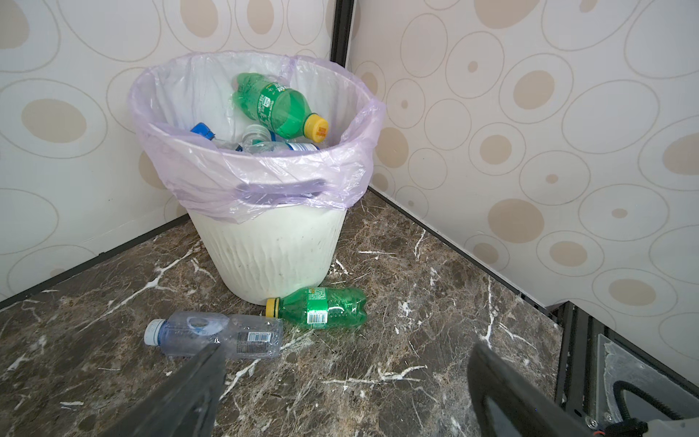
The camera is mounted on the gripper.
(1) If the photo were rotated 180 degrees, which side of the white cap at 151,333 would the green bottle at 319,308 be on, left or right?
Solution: left
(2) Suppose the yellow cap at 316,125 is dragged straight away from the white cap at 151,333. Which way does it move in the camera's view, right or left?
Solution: right
